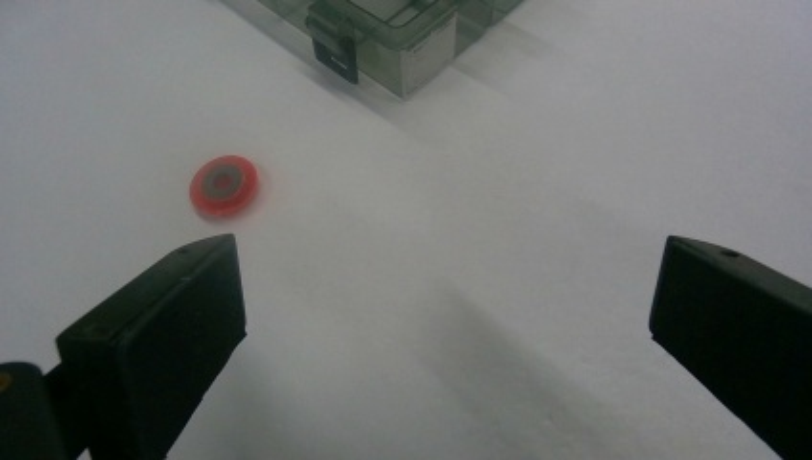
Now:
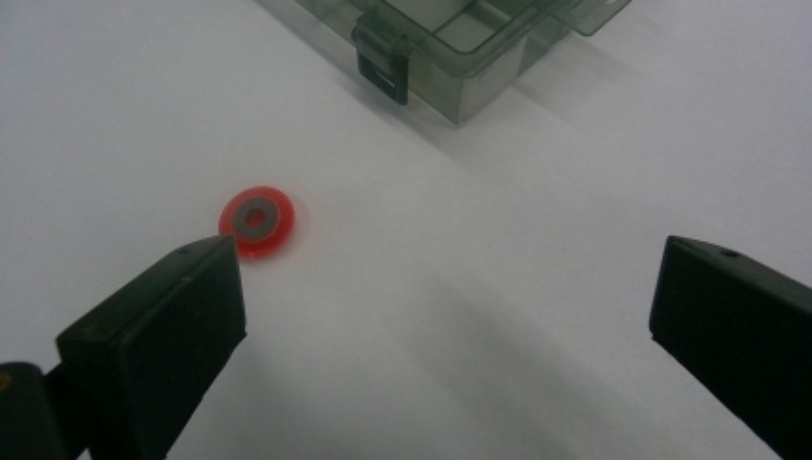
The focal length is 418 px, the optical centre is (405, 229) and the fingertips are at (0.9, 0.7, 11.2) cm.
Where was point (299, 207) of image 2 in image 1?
[262, 172]
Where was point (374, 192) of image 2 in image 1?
[329, 158]
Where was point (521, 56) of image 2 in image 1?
[455, 36]
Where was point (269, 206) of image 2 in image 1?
[235, 171]
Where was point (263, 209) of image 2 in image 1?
[229, 174]
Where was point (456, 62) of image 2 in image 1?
[391, 35]
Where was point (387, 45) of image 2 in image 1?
[334, 26]
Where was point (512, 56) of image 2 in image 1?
[445, 34]
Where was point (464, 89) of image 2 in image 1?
[402, 61]
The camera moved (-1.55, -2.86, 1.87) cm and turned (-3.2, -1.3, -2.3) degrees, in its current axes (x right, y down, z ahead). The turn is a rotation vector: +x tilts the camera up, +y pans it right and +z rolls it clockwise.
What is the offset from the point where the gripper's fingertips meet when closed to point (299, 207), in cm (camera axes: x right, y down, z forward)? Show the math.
Same point in image 1: (262, 172)
Lens distortion: small
With the camera's turn undone = (262, 172) rotated by (3.2, 1.3, 2.3) degrees = (274, 143)
Parallax in y = 143 - 207 = -64 px
Pixels from centre = 143 - 229 = -86 px
Depth = (focal length × move down - pixels from centre × move ahead) / parallax = (418 × (-2.86) - (-86) × 1.87) / (-64) = (-1195.48 - (-160.82)) / (-64) = -1034.66 / (-64) = 16.2 cm
Right of the camera = (x - centre x) × depth / focal length = (299 - 405) × 16.2 / 418 = -4.1 cm
Down from the camera = (y - centre y) × depth / focal length = (207 - 229) × 16.2 / 418 = -0.9 cm
From the fingertips = (right, down, depth) - fingertips = (-4.1, -0.9, 16.2) - (0.9, 0.7, 11.2) = (-5.0, -1.6, 5.0) cm
Would the fingertips close on that exact spot? no
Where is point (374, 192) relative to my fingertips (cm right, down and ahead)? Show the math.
Same point in image 1: (329, 158)
Lens distortion: small
With the camera's turn undone = (329, 158) rotated by (3.2, 1.3, 2.3) degrees = (341, 131)
Parallax in y = 131 - 192 = -61 px
Pixels from centre = 131 - 229 = -98 px
Depth = (focal length × move down - pixels from centre × move ahead) / parallax = (418 × (-2.86) - (-98) × 1.87) / (-61) = (-1195.48 - (-183.26)) / (-61) = -1012.22 / (-61) = 16.6 cm
Right of the camera = (x - centre x) × depth / focal length = (374 - 405) × 16.6 / 418 = -1.2 cm
Down from the camera = (y - centre y) × depth / focal length = (192 - 229) × 16.6 / 418 = -1.5 cm
From the fingertips = (right, down, depth) - fingertips = (-1.2, -1.5, 16.6) - (0.9, 0.7, 11.2) = (-2.1, -2.2, 5.4) cm
Would the fingertips close on that exact spot? no
